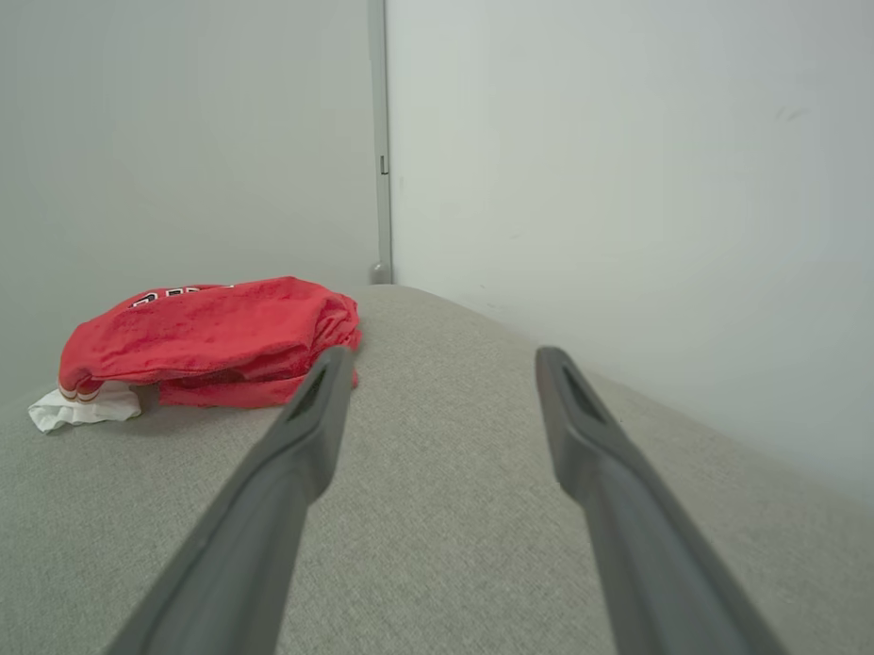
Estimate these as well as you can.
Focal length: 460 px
Between saying the red cloth located at [227, 342] is on the photo's right and saying it is on the photo's left, which is the mistake, the first or the second?

the first

In a selfie-style mirrored version of this photo, is the garment located at [106, 406] on the right side?

yes

